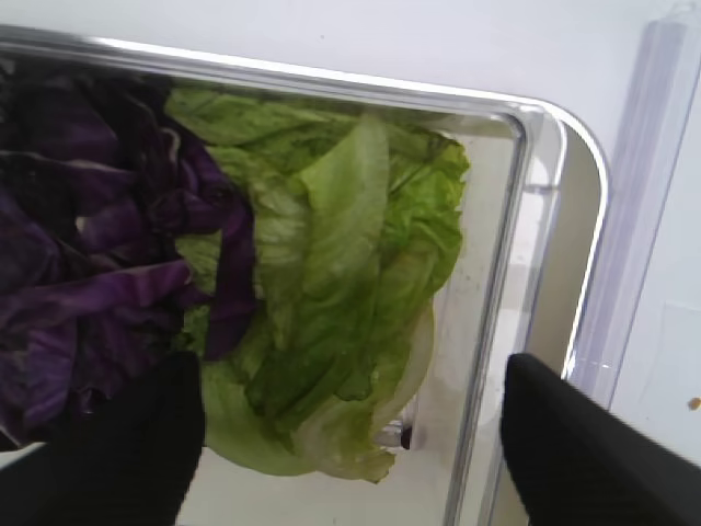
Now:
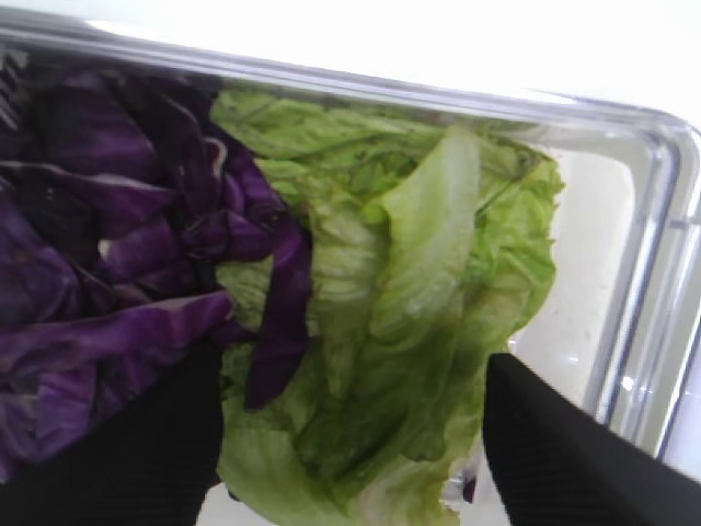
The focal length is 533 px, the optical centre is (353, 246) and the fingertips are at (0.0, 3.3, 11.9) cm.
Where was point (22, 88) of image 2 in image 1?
[7, 88]
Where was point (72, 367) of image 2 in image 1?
[56, 324]
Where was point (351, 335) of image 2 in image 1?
[289, 295]
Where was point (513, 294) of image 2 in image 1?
[421, 255]
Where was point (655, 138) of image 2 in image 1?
[515, 119]
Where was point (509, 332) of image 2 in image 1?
[424, 290]
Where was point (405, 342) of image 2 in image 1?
[332, 297]
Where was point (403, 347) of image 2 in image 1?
[331, 302]
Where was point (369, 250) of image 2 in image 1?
[300, 220]
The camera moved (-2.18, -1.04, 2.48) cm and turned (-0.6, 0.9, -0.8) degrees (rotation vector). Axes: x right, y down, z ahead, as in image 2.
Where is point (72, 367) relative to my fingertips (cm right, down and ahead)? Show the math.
In image 1: (56, 324)
Lens distortion: small
With the camera's turn undone = (56, 324) rotated by (0.6, -0.9, 0.8) degrees = (44, 315)
Disparity in y = 315 - 367 = -52 px
Pixels from centre = 315 - 246 = 69 px
Depth = (focal length * move down - pixels from centre * move ahead) / disparity = (533 * (-1.04) - 69 * 2.48) / (-52) = (-554.32 - 171.12) / (-52) = -725.44 / (-52) = 14.0 cm
Right of the camera = (x - centre x) * depth / focal length = (72 - 353) * 14.0 / 533 = -7.4 cm
Down from the camera = (y - centre y) * depth / focal length = (367 - 246) * 14.0 / 533 = 3.2 cm
Offset = (right, down, depth) - fingertips = (-7.4, 3.2, 14.0) - (0.0, 3.3, 11.9) = (-7.4, -0.1, 2.1) cm
Between the fingers? no
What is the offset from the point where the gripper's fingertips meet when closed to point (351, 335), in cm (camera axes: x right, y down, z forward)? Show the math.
In image 1: (289, 295)
Lens distortion: small
With the camera's turn undone = (289, 295) rotated by (0.6, -0.9, 0.8) degrees = (280, 289)
Disparity in x = 280 - 351 = -71 px
Pixels from centre = 280 - 353 = -73 px
Depth = (focal length * move right - pixels from centre * move ahead) / disparity = (533 * (-2.18) - (-73) * 2.48) / (-71) = (-1161.94 - (-181.04)) / (-71) = -980.9 / (-71) = 13.8 cm
Right of the camera = (x - centre x) * depth / focal length = (351 - 353) * 13.8 / 533 = -0.1 cm
Down from the camera = (y - centre y) * depth / focal length = (335 - 246) * 13.8 / 533 = 2.3 cm
Offset = (right, down, depth) - fingertips = (-0.1, 2.3, 13.8) - (0.0, 3.3, 11.9) = (-0.1, -1.0, 1.9) cm
Between the fingers? no
